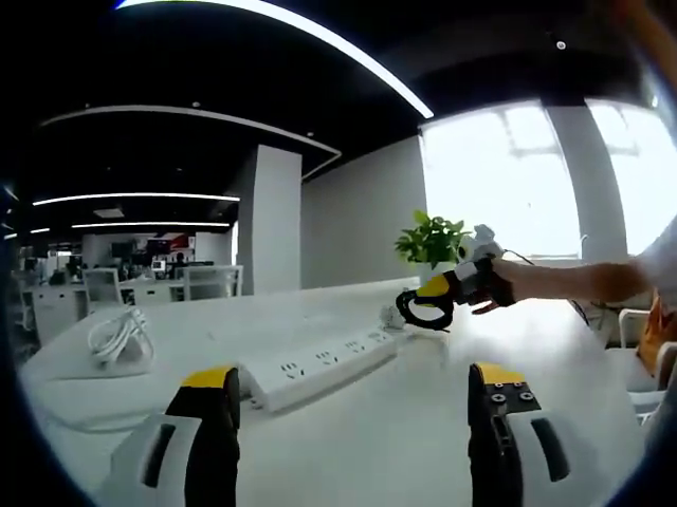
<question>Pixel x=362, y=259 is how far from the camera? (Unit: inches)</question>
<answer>115.0 inches.</answer>
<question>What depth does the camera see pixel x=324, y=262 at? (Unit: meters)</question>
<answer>3.396 meters.</answer>
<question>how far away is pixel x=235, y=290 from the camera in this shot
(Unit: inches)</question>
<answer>57.1 inches.</answer>
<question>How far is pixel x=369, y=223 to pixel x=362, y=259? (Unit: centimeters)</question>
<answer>47.8 centimeters.</answer>
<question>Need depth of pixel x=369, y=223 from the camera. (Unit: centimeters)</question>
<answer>283.6 centimeters.</answer>
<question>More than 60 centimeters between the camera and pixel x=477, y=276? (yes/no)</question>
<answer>No.</answer>
